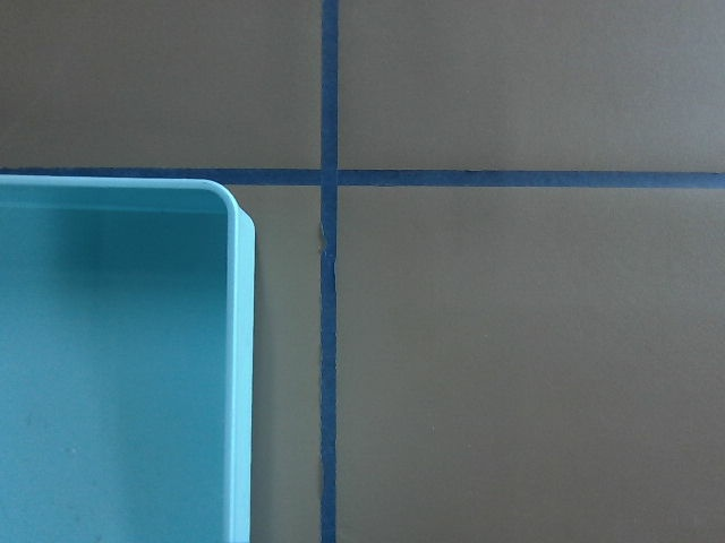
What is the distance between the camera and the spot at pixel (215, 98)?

0.324 metres

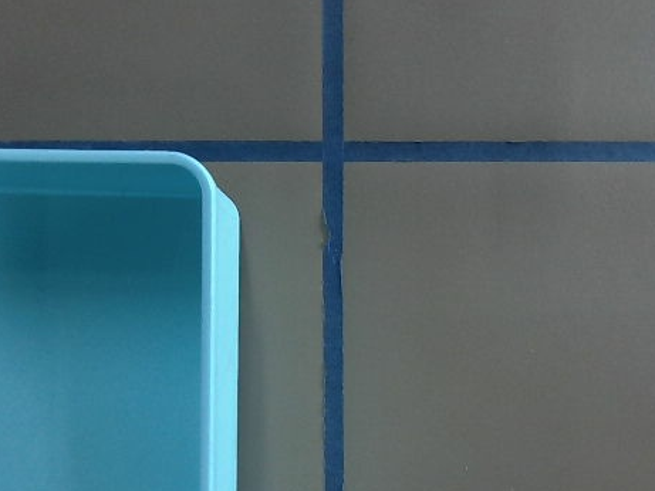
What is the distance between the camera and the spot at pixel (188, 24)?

0.332 metres

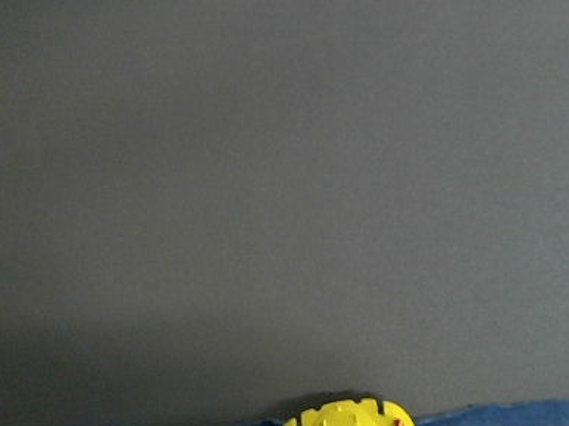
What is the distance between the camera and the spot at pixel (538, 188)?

0.203 metres

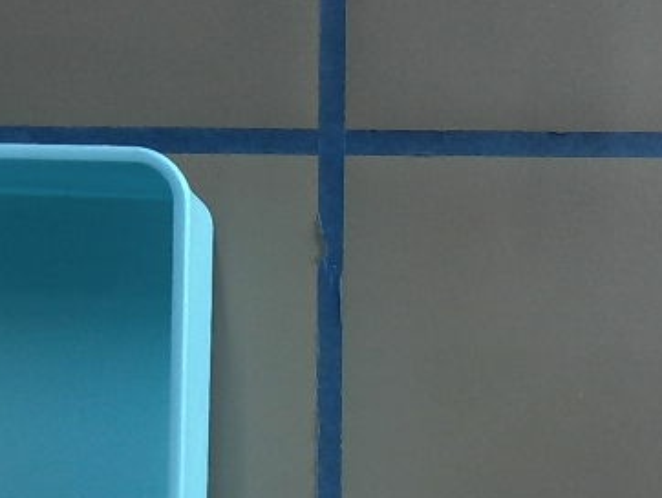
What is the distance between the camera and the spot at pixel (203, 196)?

0.337 metres

